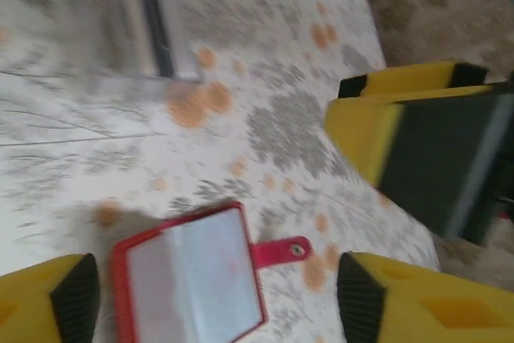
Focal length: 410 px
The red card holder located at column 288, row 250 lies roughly 11 in from the fingertips.
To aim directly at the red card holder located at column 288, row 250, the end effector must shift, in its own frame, down.
